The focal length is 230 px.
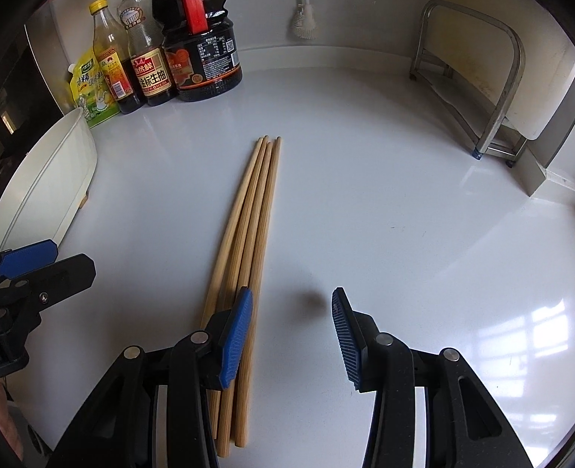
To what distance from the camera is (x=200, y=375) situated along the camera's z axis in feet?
0.21

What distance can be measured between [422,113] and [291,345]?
0.985ft

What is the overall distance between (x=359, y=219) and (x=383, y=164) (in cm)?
6.6

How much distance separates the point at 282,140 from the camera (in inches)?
8.06

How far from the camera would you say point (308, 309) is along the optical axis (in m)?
0.13

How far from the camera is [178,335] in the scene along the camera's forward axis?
12.3 cm

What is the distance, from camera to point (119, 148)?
9.48 inches

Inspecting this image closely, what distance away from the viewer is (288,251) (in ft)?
0.48

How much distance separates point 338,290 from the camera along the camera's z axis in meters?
0.12

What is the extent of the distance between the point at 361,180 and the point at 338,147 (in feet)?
0.14

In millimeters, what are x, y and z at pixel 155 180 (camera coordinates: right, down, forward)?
(-129, -53, 194)

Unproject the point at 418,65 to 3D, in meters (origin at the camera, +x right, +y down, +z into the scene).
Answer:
(0.220, -0.290, 0.265)

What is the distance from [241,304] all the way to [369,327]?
0.193ft

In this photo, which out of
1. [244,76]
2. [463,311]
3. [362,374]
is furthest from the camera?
[244,76]

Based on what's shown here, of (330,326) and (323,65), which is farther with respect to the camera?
(323,65)

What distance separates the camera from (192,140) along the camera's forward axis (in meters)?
0.22

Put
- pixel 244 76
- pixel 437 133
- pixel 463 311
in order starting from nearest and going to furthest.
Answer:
1. pixel 463 311
2. pixel 437 133
3. pixel 244 76

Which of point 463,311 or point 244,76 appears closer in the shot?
point 463,311

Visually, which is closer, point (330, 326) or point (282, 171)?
point (330, 326)

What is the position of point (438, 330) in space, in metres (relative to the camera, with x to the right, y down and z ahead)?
(0.095, 0.060, 0.112)

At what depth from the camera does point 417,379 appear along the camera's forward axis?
0.199 feet

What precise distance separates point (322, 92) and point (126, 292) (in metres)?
0.30

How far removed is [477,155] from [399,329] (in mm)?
221
